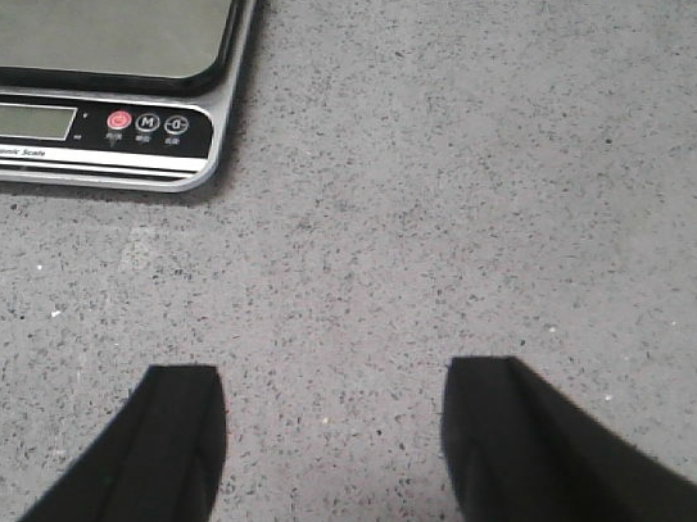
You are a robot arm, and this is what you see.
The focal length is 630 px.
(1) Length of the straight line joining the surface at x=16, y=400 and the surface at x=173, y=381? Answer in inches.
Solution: 7.9 inches
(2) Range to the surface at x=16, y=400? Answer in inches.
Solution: 10.2 inches
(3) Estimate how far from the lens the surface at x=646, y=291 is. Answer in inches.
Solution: 11.6 inches
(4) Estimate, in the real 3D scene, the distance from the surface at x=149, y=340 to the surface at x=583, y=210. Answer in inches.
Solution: 8.5 inches
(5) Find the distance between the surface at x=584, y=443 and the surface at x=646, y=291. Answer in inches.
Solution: 9.4 inches
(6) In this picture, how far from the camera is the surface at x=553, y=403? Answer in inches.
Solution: 3.6 inches
